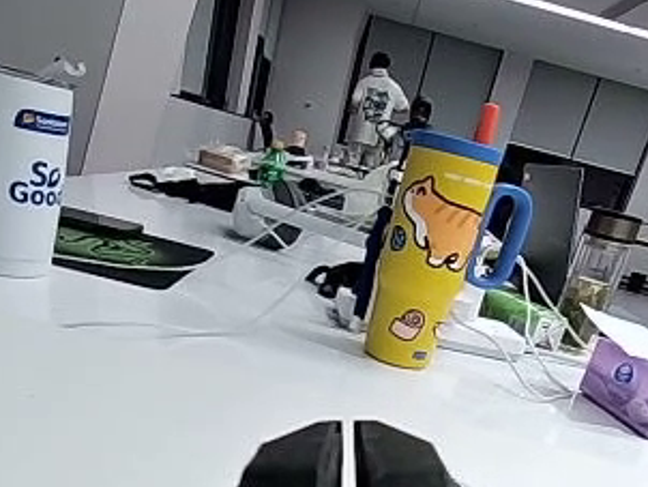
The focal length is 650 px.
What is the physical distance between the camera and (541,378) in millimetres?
681

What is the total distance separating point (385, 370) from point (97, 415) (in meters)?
0.286

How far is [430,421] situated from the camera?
0.471m

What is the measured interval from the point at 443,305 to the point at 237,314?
0.199m

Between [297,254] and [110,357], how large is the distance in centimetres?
64.1

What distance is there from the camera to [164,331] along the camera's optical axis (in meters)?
0.527

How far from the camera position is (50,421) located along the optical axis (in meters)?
0.335

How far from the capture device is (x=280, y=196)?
1.103 m

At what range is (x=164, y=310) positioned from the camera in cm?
59.2

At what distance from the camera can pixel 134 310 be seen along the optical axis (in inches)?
22.45

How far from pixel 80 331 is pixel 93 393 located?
109 mm

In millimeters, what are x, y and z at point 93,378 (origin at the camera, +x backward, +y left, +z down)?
(-404, 145, 84)

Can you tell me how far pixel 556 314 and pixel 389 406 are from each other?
1.374 feet

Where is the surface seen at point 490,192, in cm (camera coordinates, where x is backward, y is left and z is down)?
(-59.6, -14.7, -4.3)

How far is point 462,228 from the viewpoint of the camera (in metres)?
0.583

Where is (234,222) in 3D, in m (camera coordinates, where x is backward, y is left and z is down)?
(-1.080, 0.142, -0.031)

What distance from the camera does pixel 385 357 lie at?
0.602 m

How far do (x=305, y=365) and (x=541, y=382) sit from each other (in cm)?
27.9
